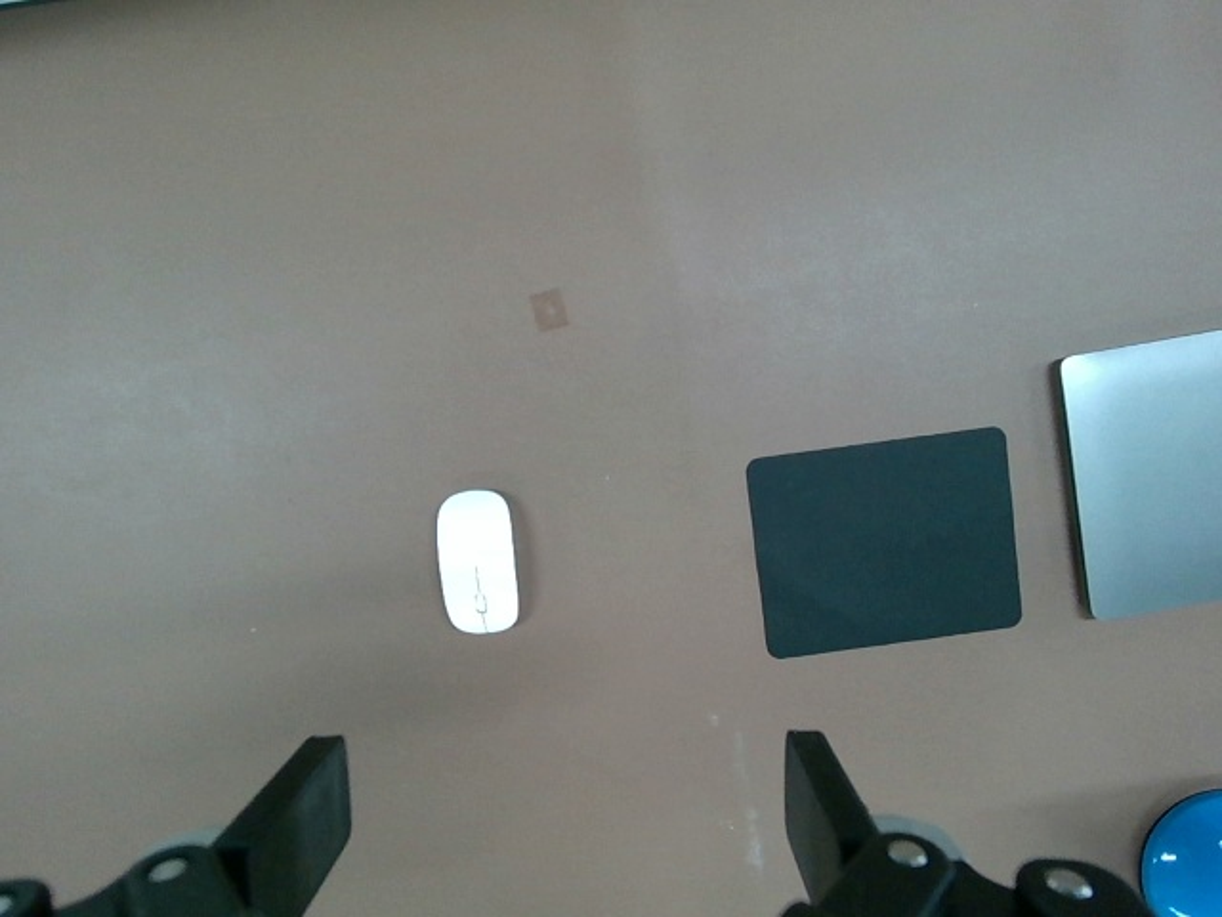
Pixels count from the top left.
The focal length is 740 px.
Q1. how wide the white mouse at x=478, y=564 is? [centimeters]
A1. Roughly 6.0 cm.

Q2. What's the biggest dimension of the white mouse at x=478, y=564? [centimeters]
A2. Roughly 11.2 cm.

